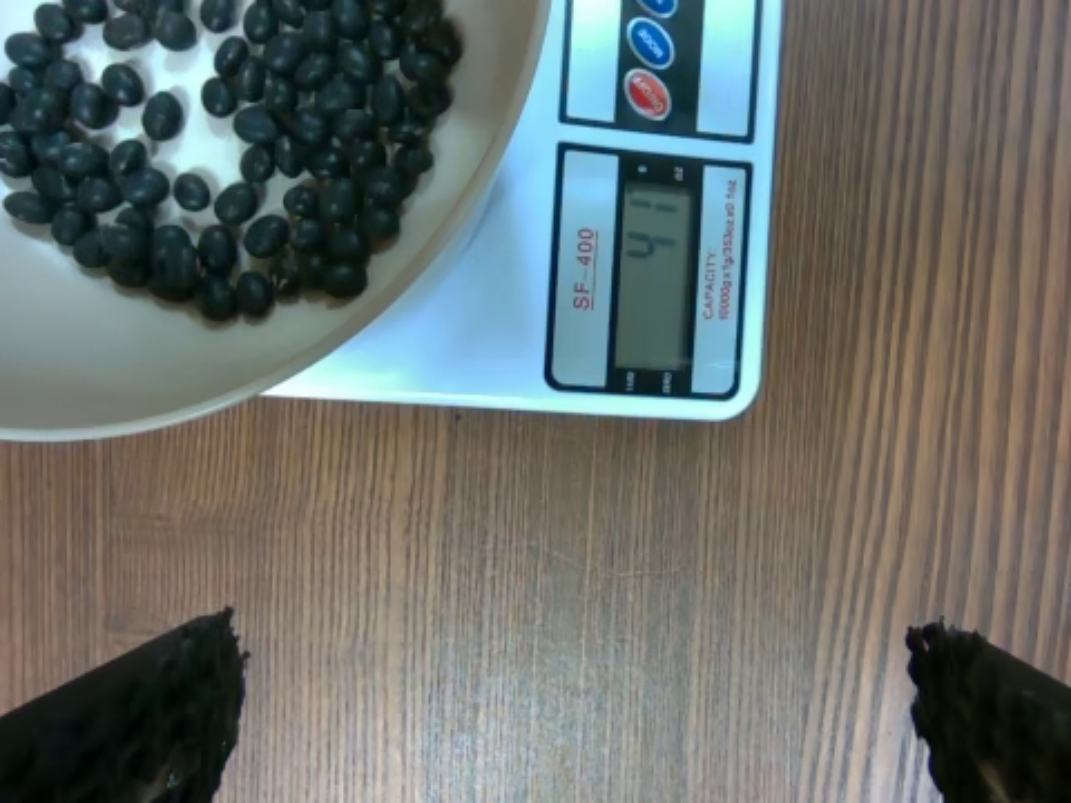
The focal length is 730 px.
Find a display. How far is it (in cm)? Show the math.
Pixel: (654, 271)
Endpoints: (651, 369), (656, 186)
Size in the image = sqrt((656 - 651)^2 + (369 - 186)^2) = 183 px
Actual size: about 5.1 cm
Distance from the camera = focal length * actual size / size in the image = 730 * 5.1 / 183 = 20.3 cm
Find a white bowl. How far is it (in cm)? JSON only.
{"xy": [30, 355], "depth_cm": 15.0}
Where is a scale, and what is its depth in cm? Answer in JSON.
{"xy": [585, 311], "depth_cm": 20.0}
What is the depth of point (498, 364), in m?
0.198
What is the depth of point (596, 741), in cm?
22.5
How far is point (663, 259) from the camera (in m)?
0.203
